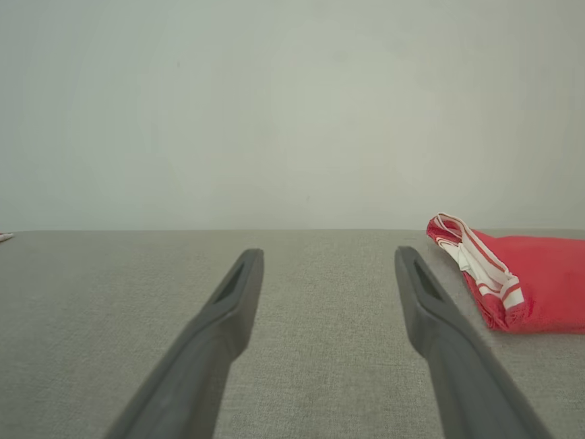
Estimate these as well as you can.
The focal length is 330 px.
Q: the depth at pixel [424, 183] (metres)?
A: 0.561 m
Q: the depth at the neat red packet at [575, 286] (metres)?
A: 0.231 m
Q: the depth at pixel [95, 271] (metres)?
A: 0.406 m
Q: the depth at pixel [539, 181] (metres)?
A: 0.513 m
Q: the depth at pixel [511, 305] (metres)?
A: 0.213 m
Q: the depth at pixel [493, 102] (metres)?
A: 0.495 m
